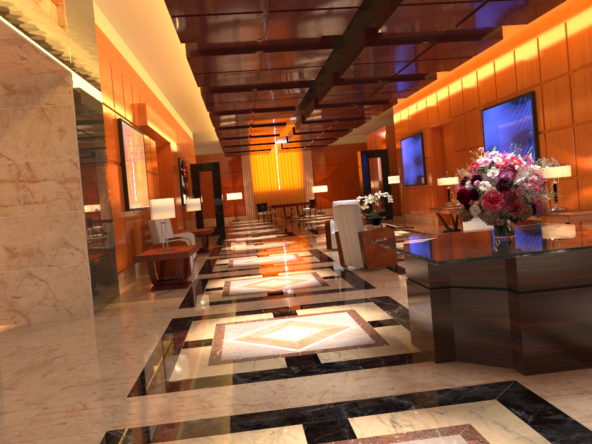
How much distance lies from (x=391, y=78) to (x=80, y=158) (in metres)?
6.96

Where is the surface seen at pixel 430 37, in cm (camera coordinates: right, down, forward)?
(204, -280, 831)

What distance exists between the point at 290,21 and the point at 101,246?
360 centimetres

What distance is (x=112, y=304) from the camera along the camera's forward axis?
6955 mm

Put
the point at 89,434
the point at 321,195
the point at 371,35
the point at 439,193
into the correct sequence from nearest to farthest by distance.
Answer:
the point at 89,434
the point at 371,35
the point at 439,193
the point at 321,195

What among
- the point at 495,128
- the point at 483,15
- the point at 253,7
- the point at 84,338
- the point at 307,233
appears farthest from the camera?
the point at 307,233

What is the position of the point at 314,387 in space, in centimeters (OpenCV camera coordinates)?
(11, 100, 339)

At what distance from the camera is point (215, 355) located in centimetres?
428

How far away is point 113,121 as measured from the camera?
8.30 meters

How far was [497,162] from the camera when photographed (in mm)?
3734

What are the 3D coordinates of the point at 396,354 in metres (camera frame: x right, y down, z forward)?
(0.71, 0.93, 3.92)

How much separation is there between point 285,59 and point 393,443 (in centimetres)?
698

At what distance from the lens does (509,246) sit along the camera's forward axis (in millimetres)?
3416

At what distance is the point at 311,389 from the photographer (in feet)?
11.1

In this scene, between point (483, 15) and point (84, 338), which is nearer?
point (84, 338)

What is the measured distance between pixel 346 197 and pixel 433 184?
53.8ft

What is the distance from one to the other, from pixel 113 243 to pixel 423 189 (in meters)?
10.1

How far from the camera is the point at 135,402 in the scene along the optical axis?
3.40 metres

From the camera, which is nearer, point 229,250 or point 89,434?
point 89,434

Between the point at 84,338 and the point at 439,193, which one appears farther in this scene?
the point at 439,193

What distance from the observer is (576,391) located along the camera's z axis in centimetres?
299

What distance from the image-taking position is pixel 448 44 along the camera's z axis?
8.45m

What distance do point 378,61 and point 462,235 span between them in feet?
18.6
